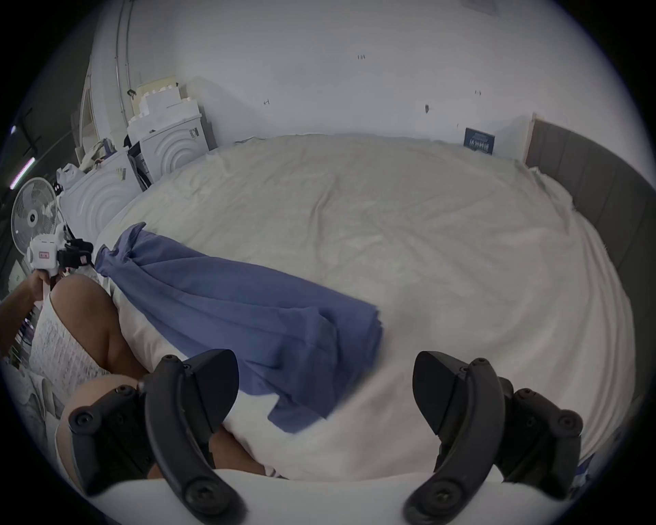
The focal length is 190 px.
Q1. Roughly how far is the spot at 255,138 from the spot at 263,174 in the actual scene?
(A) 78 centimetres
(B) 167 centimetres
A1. A

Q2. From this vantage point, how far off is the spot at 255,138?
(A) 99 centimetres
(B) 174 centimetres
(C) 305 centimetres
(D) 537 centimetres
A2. A

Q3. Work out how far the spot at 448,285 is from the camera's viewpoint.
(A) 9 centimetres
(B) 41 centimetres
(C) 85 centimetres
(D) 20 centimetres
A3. D

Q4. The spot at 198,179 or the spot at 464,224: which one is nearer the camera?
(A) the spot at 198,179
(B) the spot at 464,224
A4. B

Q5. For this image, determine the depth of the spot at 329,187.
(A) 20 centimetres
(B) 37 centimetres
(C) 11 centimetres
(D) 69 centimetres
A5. B

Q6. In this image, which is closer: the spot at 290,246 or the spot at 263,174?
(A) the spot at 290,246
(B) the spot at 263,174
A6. A

